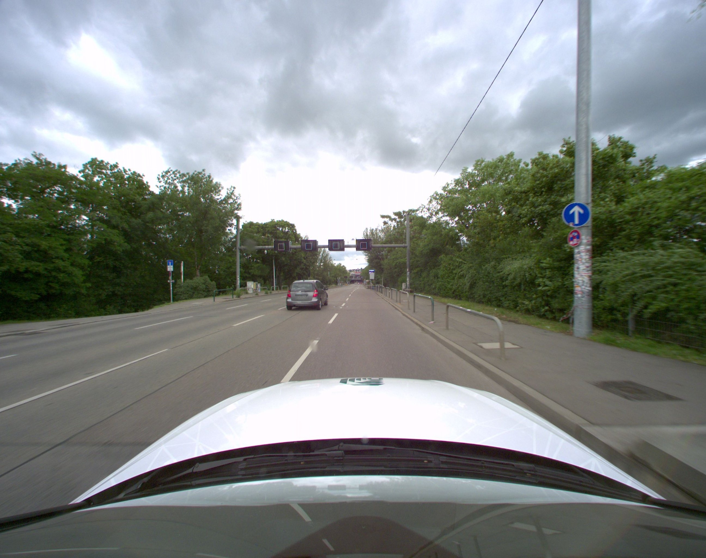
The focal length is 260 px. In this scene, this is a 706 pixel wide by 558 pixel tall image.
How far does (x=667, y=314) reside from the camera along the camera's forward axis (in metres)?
5.93

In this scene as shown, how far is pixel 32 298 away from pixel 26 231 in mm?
4840

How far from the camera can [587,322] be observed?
294 inches

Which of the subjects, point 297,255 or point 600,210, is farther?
point 297,255

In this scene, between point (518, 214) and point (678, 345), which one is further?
point (518, 214)

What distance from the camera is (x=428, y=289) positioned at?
25.9 metres

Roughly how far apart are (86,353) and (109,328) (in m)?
4.38

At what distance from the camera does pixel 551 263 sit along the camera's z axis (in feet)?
27.6

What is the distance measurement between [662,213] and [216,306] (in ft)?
64.2

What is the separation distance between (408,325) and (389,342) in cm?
262

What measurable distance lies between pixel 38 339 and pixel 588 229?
16179mm

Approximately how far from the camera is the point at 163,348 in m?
6.01

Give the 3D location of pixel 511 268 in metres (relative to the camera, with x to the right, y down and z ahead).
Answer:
(5.80, -0.32, 9.95)

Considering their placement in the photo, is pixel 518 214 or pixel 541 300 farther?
pixel 518 214

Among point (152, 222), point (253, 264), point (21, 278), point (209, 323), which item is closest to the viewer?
point (209, 323)

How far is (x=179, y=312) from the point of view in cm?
1373

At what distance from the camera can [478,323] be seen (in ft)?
28.1

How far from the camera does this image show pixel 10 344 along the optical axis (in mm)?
7011

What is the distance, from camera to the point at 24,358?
553cm

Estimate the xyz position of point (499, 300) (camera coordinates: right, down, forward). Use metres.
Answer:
(6.77, 1.08, 12.60)

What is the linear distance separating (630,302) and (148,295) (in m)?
44.5

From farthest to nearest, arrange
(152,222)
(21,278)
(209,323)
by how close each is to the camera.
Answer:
(152,222) → (21,278) → (209,323)

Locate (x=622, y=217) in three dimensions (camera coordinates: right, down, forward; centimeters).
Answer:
(718, -160, 718)
